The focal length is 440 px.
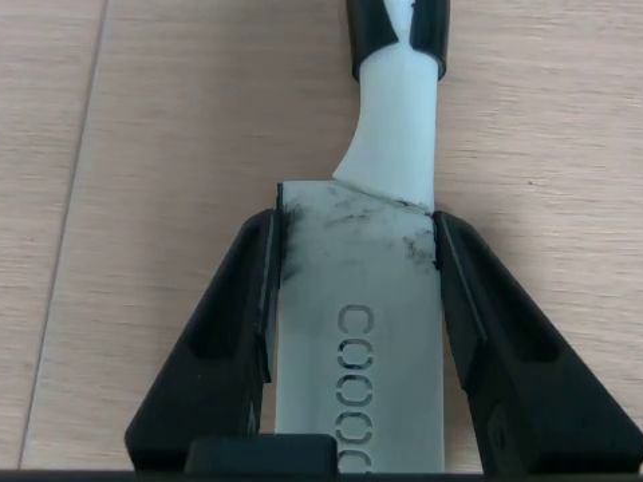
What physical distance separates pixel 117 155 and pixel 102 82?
0.097 ft

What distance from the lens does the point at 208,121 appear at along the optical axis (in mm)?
148

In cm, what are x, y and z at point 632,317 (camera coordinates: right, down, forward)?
(9.6, 2.4, 13.2)

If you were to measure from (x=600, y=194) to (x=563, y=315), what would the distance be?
4.3 cm

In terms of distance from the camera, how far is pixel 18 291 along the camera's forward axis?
135mm

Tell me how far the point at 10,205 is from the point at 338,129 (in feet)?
0.363

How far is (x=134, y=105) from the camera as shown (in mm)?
150

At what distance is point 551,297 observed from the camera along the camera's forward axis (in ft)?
0.436

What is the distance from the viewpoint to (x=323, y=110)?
14.9cm

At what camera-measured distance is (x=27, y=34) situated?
0.157 meters

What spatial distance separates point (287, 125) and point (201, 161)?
3.1 centimetres

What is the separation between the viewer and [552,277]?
0.441 ft

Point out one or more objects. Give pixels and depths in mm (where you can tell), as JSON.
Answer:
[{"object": "handle", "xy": [401, 27], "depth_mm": 141}, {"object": "scuffed white blade", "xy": [361, 268]}]

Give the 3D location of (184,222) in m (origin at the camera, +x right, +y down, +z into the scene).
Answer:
(-0.044, -0.006, 0.140)

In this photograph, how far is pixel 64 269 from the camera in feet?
0.447
